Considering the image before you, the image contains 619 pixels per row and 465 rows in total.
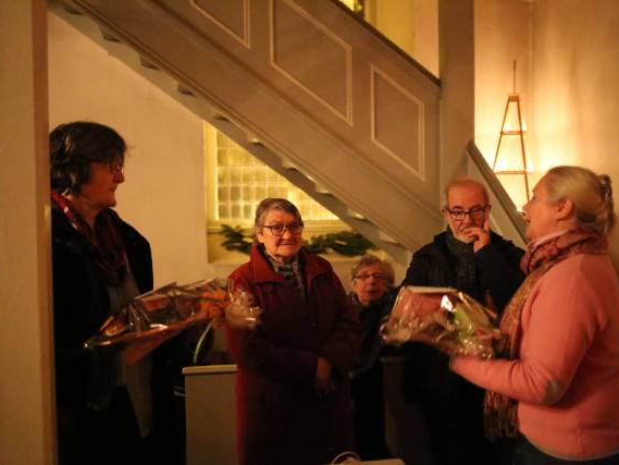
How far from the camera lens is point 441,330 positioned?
1.85m

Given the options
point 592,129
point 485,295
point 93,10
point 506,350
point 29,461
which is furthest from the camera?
point 592,129

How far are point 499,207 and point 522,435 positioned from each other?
2.45 m

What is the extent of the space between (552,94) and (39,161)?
5.75 m

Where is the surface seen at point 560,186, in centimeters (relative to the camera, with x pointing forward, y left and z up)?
(176, -75, 14)

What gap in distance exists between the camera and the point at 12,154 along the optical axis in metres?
1.44

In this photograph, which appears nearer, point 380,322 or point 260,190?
point 380,322

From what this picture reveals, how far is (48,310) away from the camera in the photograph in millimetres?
1531

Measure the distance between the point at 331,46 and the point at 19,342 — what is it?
3.44m

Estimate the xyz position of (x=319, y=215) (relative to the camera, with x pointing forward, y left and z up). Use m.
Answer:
(7.64, -0.13, 0.23)

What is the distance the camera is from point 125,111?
22.3ft

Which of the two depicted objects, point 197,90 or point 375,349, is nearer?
point 375,349

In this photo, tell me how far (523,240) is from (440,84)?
1507 mm

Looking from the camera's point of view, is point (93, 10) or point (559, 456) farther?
point (93, 10)

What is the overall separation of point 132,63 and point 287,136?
1.91 m

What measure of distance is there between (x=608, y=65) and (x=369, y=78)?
210 cm

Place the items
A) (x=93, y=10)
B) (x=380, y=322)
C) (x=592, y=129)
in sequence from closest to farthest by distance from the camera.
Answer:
(x=380, y=322) → (x=93, y=10) → (x=592, y=129)

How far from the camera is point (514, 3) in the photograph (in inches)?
257

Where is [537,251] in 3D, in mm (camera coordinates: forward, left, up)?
(1789, -692, -56)

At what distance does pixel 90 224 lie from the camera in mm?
2049

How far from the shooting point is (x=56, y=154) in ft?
6.62

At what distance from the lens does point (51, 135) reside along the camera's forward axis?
6.64 ft

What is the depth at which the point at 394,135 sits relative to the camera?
449 centimetres
